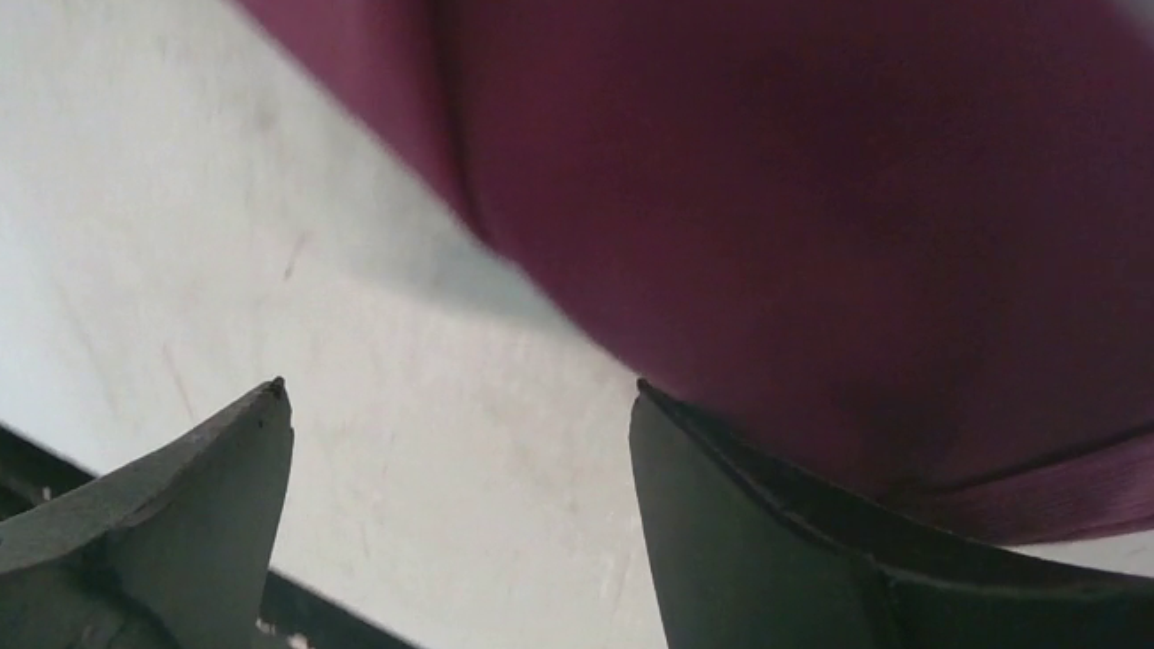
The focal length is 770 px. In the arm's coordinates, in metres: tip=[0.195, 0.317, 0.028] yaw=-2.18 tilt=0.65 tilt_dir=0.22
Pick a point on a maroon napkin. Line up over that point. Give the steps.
Maroon napkin: at (798, 116)
Spot straight below the gripper: (506, 358)
Error right in the image ~ 0.049 m
Error up in the image ~ 0.057 m
Image right, in the arm's axes = (cos(yaw), sin(yaw)) = (cos(-2.18), sin(-2.18)) = (-0.572, -0.820)
Image up, in the arm's axes = (-sin(yaw), cos(yaw)) = (0.820, -0.572)
Move = error right * image right + error up * image up = 0.049 * (-0.572, -0.820) + 0.057 * (0.820, -0.572) = (0.019, -0.073) m
Target = tip + move = (0.195, 0.317) + (0.019, -0.073) = (0.214, 0.244) m
Length of the move = sqrt(0.019**2 + (-0.073)**2) = 0.075 m
Lined up before the move (within 0.02 m)? 0.075 >= 0.02, so no
